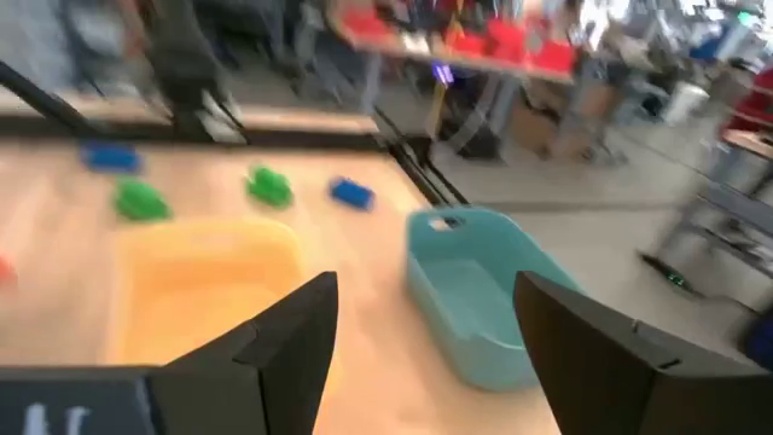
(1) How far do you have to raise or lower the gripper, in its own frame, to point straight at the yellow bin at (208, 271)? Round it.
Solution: 12 centimetres down
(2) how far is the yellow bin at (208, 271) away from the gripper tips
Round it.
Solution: 32 centimetres
